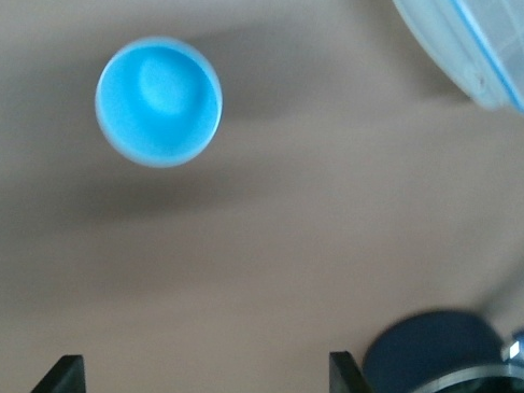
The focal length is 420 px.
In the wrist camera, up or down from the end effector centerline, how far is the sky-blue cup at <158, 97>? Approximately 12.6cm up.
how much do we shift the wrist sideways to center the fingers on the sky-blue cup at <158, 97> 4.9cm to the left, roughly.
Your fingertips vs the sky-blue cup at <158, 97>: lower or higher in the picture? The fingertips are lower in the picture.
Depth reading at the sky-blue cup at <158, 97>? The sky-blue cup at <158, 97> sits about 32.9cm away.
